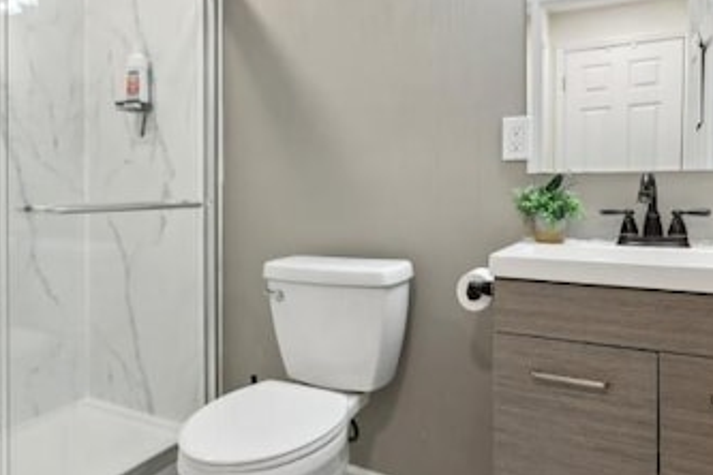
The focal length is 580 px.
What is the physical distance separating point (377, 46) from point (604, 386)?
3.82ft

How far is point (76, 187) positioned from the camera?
1.83 meters

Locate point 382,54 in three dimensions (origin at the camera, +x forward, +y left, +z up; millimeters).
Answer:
(1820, -74, 589)

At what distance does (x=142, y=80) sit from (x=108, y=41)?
0.18 metres

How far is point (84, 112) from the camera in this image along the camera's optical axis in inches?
73.4

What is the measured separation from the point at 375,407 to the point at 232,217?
2.75ft

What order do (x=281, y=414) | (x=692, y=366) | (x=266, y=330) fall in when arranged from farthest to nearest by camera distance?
(x=266, y=330), (x=281, y=414), (x=692, y=366)

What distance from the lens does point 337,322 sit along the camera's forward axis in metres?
1.70

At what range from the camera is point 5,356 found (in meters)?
1.61

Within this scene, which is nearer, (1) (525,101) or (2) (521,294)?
(2) (521,294)

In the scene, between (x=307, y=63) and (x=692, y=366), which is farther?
(x=307, y=63)

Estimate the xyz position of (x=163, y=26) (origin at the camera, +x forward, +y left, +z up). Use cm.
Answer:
(201, 72, 78)

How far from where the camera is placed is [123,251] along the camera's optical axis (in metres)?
2.03

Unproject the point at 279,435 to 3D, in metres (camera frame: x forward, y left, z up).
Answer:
(1.36, 0.19, -0.46)

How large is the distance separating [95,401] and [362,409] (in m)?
0.92

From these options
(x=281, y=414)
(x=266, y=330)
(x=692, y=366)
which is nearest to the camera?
(x=692, y=366)

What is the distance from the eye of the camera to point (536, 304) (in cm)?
129

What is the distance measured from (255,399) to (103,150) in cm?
103

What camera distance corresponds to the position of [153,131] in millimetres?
2040

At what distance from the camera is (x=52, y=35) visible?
1.70 m

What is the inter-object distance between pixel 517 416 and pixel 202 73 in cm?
154

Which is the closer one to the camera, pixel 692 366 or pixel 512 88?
pixel 692 366

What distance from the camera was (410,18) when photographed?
1.77 meters
